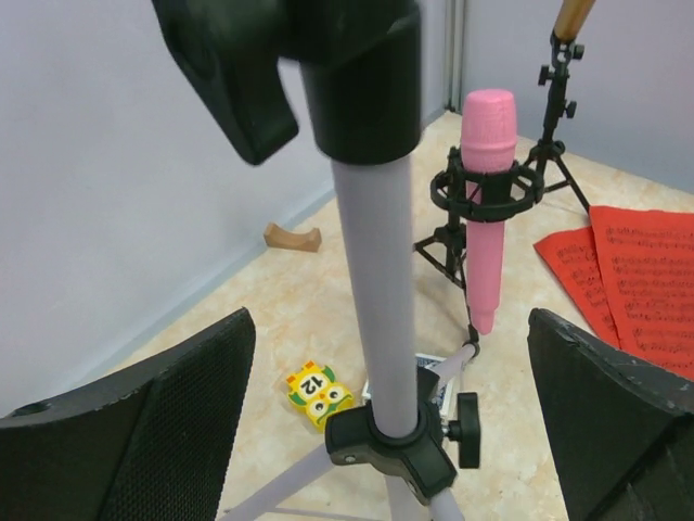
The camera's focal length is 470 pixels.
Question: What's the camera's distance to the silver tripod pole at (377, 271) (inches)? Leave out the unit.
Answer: 5.0

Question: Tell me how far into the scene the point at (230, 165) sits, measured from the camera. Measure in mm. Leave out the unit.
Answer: 625

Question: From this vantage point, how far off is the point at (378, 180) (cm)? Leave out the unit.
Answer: 10.5

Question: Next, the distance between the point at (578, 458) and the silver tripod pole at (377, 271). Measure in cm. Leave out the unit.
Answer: 6.7

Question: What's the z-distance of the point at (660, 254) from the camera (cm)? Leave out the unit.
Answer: 57.9

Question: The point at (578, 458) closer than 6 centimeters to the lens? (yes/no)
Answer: no

